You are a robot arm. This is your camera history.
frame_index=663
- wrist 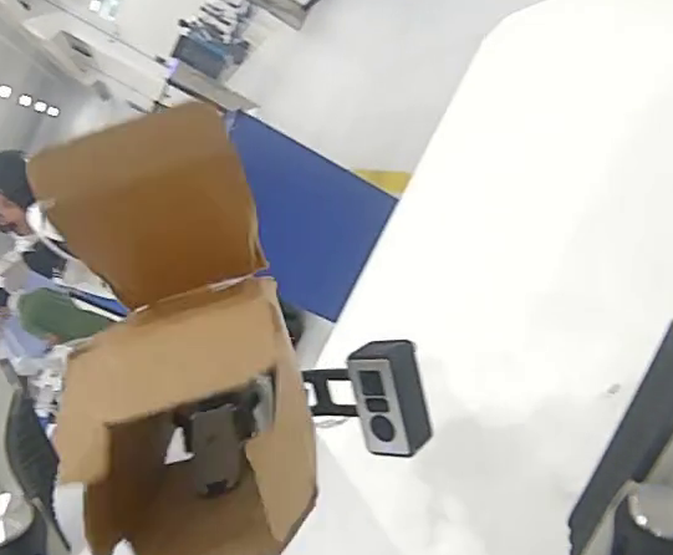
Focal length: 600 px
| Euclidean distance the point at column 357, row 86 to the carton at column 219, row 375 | 3.62 m |
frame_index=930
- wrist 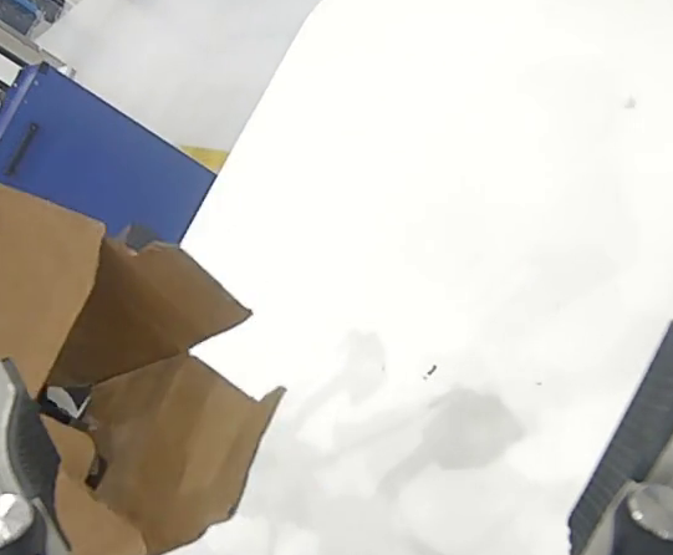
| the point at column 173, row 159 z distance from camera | 1.56 m |
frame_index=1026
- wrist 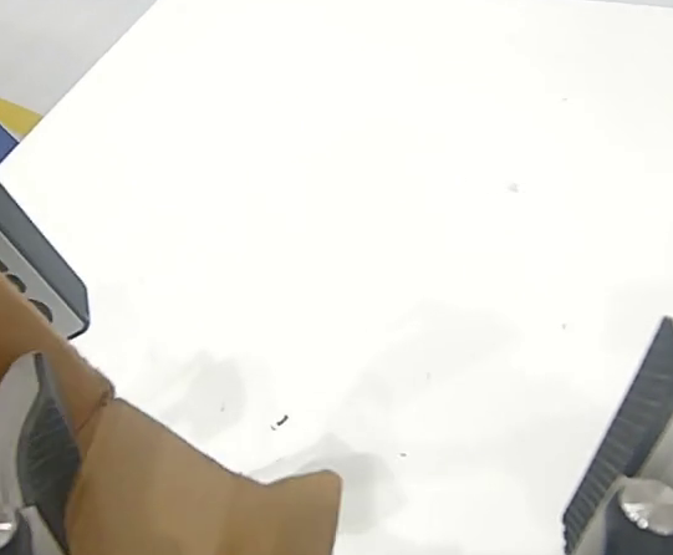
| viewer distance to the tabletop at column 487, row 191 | 0.40 m |
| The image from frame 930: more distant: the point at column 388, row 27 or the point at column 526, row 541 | the point at column 388, row 27 |
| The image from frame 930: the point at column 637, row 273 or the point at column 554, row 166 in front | the point at column 637, row 273 |
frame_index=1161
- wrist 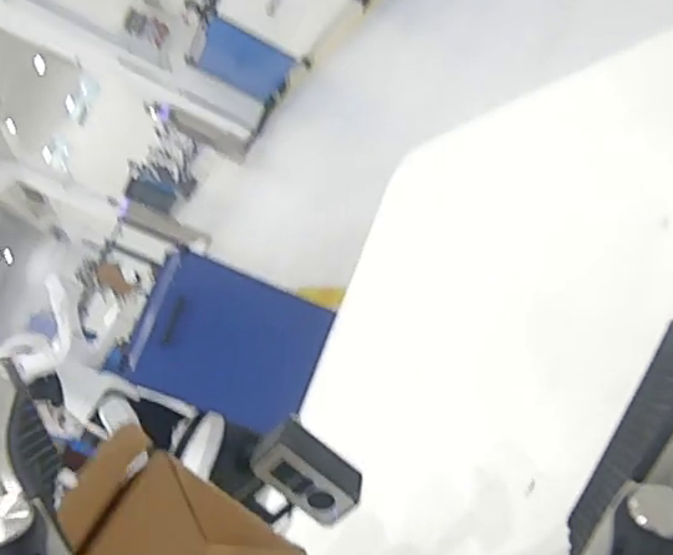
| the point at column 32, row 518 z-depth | 0.08 m |
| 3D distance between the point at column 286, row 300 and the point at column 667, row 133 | 1.31 m |
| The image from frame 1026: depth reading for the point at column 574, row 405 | 0.30 m |
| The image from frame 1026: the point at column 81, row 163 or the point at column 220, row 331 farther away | the point at column 81, row 163 |
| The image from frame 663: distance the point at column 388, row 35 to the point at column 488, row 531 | 3.49 m |
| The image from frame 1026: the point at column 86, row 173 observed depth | 0.56 m |
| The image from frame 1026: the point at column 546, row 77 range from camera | 0.44 m |
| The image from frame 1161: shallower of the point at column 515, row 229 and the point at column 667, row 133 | the point at column 667, row 133 |
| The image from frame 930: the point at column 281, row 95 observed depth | 0.74 m |
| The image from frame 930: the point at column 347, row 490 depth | 0.39 m |
